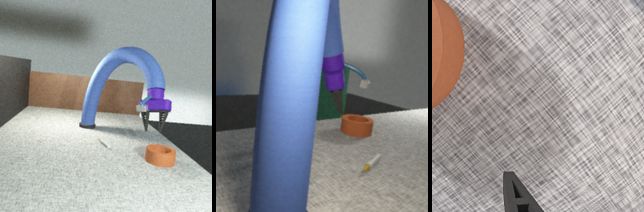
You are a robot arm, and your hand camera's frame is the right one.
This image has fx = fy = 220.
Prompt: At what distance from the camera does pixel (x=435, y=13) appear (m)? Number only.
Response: 0.112

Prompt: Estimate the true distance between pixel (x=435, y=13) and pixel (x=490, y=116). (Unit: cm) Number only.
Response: 8.9

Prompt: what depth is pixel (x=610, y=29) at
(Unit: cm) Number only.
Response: 16.6

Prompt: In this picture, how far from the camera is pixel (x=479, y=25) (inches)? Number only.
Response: 6.3

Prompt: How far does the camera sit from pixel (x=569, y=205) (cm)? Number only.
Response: 19.0

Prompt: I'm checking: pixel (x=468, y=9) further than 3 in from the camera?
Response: yes

